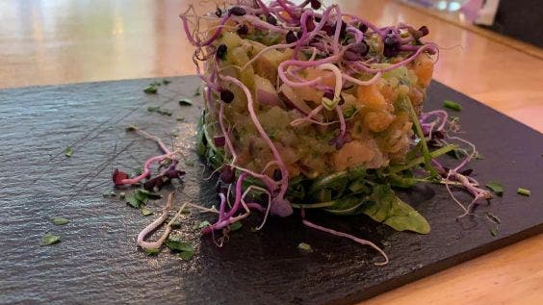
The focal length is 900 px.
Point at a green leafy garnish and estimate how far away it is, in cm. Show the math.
Location: (394, 211)
Endpoints: (370, 196), (428, 232)
Apparent span = sqrt((428 - 370)**2 + (232 - 196)**2) = 68 px
Real span ~ 2.6 cm
Depth = focal length * real span / apparent span = 900 * 2.6 / 68 = 34.4 cm
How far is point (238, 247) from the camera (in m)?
0.316
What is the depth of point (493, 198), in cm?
35.7
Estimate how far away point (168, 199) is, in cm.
33.0
